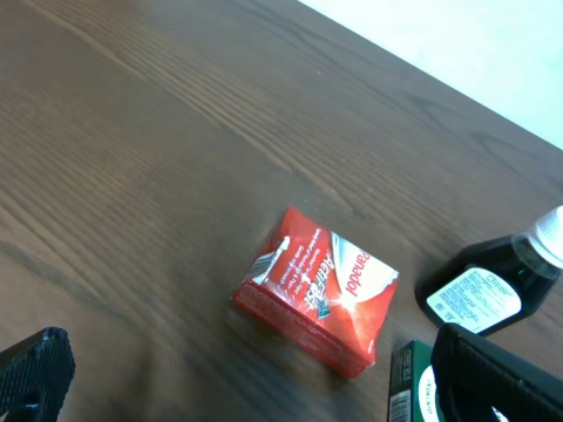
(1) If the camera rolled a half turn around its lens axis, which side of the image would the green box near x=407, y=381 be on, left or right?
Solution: Left.
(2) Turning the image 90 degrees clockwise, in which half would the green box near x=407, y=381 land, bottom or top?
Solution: Bottom.
